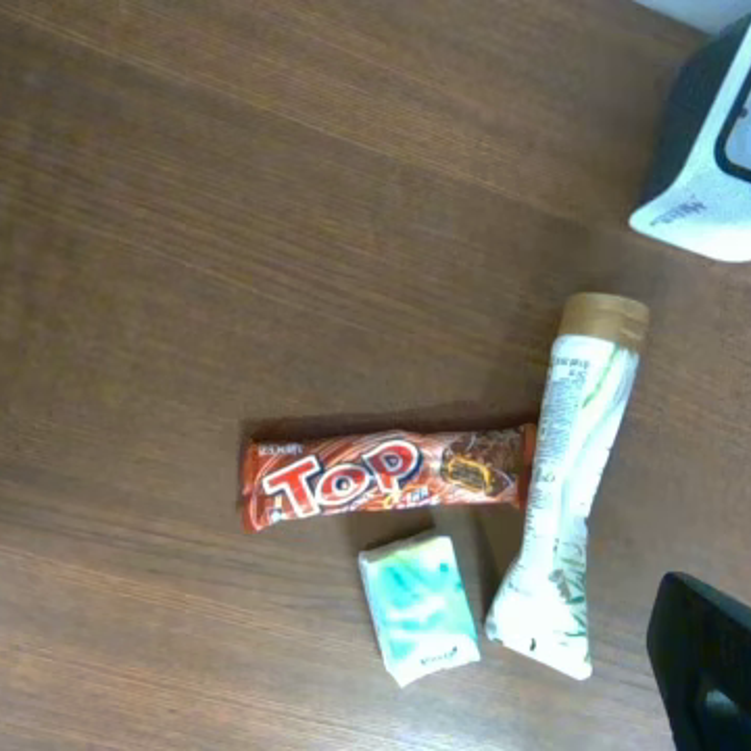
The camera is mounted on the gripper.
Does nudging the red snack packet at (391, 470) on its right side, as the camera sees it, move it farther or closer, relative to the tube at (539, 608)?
farther

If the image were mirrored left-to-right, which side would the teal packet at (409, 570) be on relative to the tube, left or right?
right

